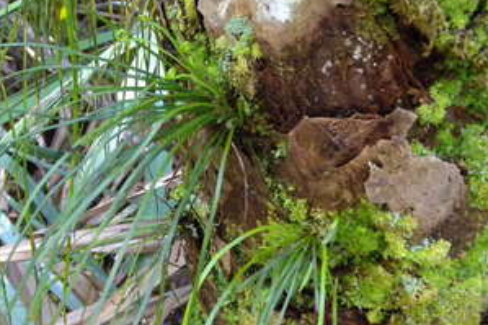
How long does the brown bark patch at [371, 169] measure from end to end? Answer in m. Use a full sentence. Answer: In the real world, the longest dimension of the brown bark patch at [371, 169] is about 0.120 meters.
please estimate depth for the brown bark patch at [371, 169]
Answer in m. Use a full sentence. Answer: From the look of it, the brown bark patch at [371, 169] is 0.551 meters from the camera.
